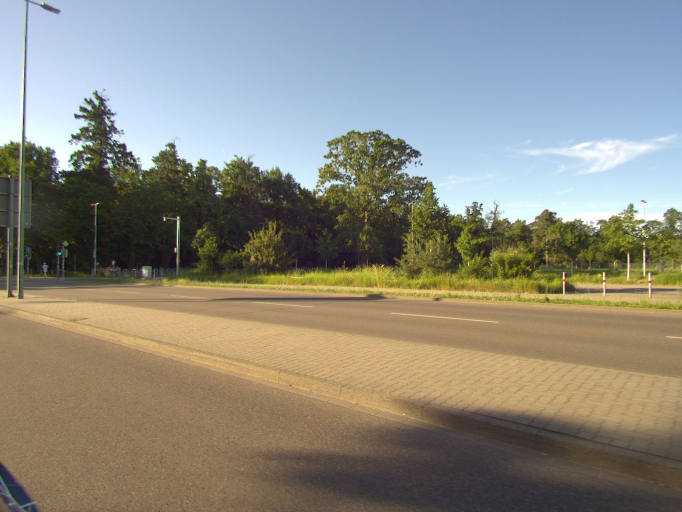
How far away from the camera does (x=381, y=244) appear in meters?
75.1

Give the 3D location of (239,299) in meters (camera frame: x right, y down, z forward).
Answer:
(-4.62, 1.91, 19.37)

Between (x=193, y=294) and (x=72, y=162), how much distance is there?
53287 millimetres

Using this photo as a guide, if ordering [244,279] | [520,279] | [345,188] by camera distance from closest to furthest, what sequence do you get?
[520,279] → [244,279] → [345,188]

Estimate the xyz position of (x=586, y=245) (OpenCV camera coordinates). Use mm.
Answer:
(29832, -1287, 52488)

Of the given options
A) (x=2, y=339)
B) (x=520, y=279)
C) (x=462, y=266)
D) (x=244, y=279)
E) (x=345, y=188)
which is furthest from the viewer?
(x=345, y=188)

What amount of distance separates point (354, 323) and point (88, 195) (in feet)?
196

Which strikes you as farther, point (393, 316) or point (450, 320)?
point (393, 316)

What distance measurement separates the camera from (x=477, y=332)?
8.75 metres

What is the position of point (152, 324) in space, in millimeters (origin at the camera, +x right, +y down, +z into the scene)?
(-4406, 1561, 9898)

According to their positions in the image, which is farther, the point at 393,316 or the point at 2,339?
the point at 393,316

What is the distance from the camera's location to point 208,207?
73312 mm

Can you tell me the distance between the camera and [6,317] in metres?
13.6

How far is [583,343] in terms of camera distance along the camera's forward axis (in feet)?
24.7

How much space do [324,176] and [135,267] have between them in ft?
109

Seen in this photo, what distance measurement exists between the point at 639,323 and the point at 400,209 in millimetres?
62192

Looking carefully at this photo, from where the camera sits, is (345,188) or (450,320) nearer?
(450,320)

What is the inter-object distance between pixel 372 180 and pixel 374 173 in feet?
5.90

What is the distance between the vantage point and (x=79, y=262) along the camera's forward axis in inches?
2337

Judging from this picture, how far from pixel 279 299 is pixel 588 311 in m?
11.7

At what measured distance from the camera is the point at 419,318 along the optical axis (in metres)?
11.3

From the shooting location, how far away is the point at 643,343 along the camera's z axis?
7.51 metres

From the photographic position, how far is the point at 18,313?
13.6 m
